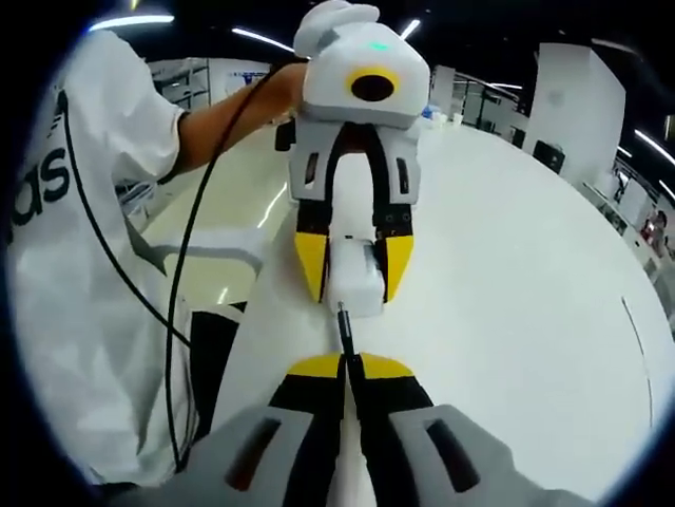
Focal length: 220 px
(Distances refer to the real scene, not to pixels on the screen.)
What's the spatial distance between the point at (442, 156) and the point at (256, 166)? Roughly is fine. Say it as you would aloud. two hundred thirty-four centimetres
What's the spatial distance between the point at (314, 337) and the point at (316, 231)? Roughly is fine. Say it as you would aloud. seven centimetres
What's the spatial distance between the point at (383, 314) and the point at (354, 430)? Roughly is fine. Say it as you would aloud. nine centimetres
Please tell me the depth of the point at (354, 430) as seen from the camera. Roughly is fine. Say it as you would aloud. ten centimetres
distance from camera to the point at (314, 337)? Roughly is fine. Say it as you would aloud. fifteen centimetres
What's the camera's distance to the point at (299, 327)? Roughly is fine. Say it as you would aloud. sixteen centimetres
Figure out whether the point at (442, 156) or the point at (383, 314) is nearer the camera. the point at (383, 314)
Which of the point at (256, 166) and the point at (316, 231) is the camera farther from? the point at (256, 166)
